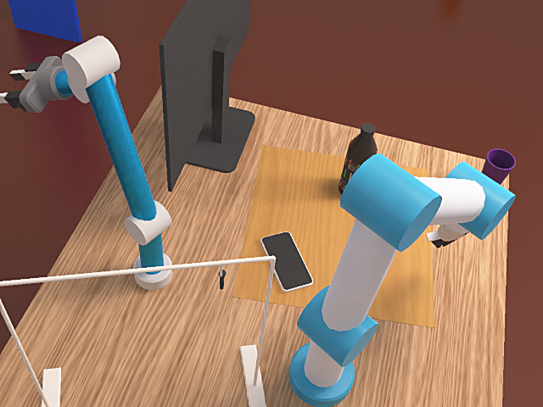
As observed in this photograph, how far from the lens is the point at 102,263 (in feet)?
4.324

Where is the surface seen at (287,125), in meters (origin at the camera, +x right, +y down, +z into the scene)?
(0.040, -0.199, 1.629)

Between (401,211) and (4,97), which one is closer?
(401,211)

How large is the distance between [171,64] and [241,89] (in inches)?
80.30

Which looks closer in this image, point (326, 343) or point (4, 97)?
point (326, 343)

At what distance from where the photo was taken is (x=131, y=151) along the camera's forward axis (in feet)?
3.487

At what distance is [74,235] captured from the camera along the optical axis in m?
1.357

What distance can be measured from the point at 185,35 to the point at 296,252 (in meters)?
0.508

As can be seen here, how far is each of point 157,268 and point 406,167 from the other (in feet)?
2.943

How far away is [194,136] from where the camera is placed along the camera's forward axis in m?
1.384

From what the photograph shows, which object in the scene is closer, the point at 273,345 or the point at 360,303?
the point at 360,303

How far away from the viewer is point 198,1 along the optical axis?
1.158 m

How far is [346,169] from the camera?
1.430 meters

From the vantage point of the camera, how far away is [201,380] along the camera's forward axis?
46.25 inches

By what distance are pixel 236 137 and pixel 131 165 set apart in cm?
52.6

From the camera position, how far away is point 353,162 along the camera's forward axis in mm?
1399

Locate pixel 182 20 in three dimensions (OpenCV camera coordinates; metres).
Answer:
(-0.152, -0.313, 1.097)
